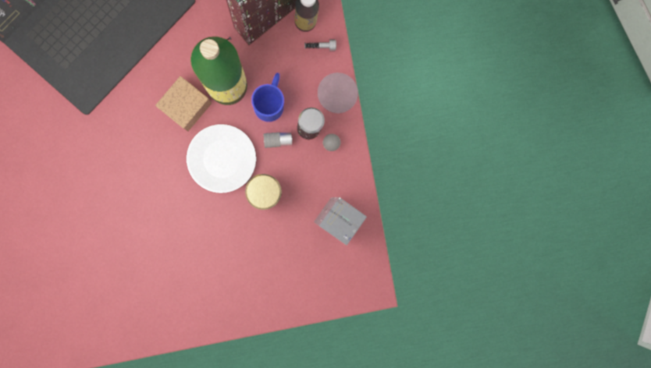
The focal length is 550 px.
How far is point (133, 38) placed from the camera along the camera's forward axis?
4.014 ft

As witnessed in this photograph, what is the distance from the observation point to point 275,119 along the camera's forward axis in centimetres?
124.3

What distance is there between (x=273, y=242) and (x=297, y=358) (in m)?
0.751

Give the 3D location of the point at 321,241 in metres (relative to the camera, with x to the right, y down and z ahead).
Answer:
(-0.008, 0.130, 1.254)

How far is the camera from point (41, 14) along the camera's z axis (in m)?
1.210

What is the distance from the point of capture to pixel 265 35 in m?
1.257

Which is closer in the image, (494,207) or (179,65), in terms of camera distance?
(179,65)

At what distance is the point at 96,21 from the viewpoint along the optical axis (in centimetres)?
121.7

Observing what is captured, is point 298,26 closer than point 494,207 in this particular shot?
Yes

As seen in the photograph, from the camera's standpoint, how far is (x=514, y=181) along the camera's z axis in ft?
6.299

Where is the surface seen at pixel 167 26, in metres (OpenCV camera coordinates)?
(-0.351, -0.349, 1.230)

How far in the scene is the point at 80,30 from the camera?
1214 millimetres

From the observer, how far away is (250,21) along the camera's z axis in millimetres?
1116

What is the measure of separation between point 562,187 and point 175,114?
138.1 centimetres

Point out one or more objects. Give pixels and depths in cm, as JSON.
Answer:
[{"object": "bottle", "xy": [306, 12], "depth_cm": 114.8}, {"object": "mug", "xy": [268, 100], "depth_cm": 125.0}, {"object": "plate", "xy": [221, 158], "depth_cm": 123.8}, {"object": "ball", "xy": [332, 142], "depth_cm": 122.2}]

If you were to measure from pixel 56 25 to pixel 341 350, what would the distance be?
1.285 metres

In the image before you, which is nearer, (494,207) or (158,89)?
(158,89)

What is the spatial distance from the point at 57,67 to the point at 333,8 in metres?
0.626
